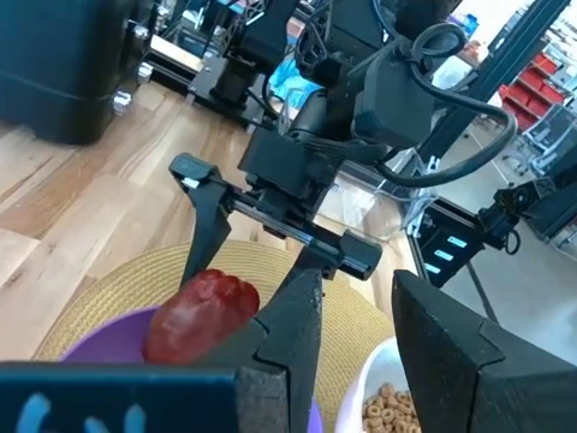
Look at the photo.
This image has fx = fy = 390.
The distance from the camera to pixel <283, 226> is 12.4 in.
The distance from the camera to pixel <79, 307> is 12.8 in.
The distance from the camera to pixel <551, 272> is 132.2 in.
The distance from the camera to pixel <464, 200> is 123.7 in.
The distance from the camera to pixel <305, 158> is 10.6 in.
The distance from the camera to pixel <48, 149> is 17.4 in.
